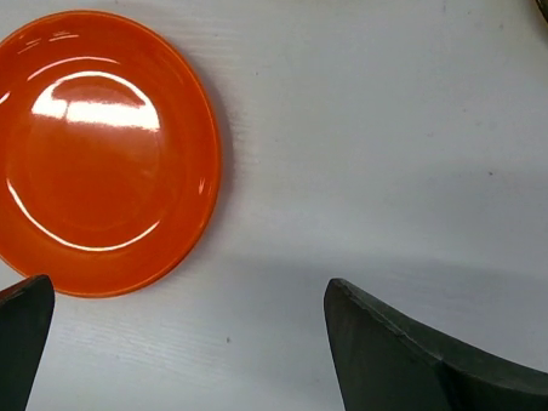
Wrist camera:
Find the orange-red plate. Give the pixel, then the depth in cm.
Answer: (90, 152), 27 cm
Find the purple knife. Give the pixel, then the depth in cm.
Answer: This photo doesn't show any purple knife.
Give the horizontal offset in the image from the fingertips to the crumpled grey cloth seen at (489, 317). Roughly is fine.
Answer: The camera can't see the crumpled grey cloth from here.
